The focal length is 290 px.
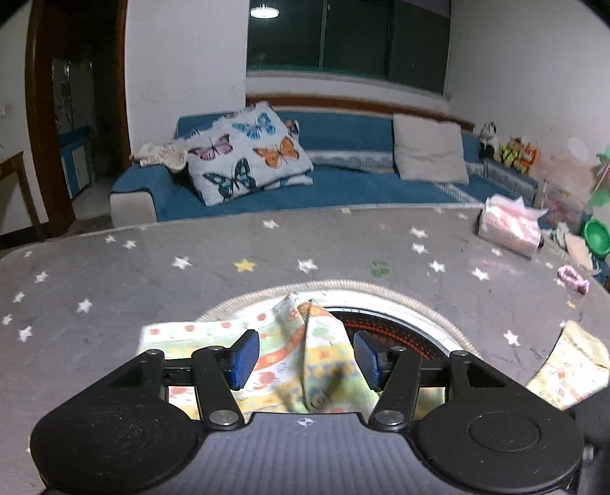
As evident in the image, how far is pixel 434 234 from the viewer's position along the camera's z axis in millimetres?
439

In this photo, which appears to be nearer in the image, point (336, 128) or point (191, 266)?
point (191, 266)

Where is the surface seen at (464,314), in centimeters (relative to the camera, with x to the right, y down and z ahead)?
(18.2, 5.4, 29.1)

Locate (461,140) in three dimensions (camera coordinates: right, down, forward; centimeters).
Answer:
(115.0, -95.0, 174.3)

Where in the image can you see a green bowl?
(597,236)

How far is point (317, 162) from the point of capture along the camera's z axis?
1.678 metres

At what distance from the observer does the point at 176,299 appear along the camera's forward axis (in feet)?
0.939

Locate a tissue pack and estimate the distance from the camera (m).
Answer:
(511, 228), 0.404 m

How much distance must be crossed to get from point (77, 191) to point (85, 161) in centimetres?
40.5

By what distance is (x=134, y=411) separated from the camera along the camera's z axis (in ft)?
0.180

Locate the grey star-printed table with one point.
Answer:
(153, 274)

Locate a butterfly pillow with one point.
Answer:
(248, 152)

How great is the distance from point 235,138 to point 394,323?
131.3cm

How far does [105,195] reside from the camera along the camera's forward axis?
2191mm

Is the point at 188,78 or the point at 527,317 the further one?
the point at 188,78

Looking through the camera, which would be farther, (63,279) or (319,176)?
(319,176)

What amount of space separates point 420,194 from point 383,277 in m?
1.389

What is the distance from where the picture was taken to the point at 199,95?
4.731 ft

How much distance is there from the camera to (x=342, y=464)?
0.046 metres

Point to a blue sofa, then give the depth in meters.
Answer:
(343, 186), 1.493 meters

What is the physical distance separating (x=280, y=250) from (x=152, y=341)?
0.663ft

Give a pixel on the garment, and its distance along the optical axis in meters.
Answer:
(320, 343), 0.218 meters

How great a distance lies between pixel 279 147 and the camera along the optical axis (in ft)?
4.444
